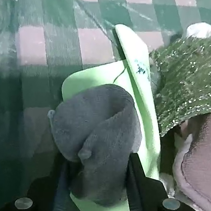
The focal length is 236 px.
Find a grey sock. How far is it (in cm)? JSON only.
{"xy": [97, 123], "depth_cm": 10.6}
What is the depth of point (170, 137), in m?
0.191
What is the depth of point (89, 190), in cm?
10.4
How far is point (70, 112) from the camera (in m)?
0.112
